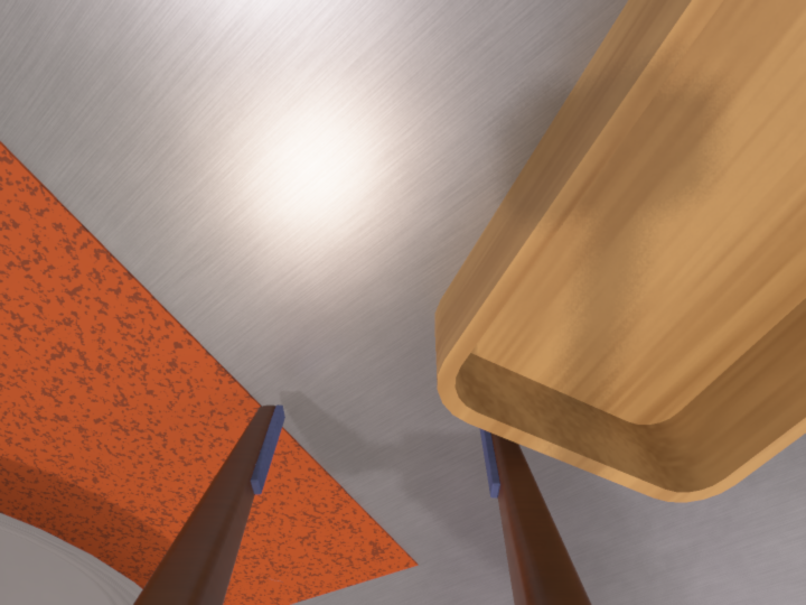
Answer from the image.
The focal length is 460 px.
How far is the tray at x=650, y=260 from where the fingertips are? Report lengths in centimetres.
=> 9.8
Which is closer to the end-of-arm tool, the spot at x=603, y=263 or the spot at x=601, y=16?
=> spot at x=603, y=263
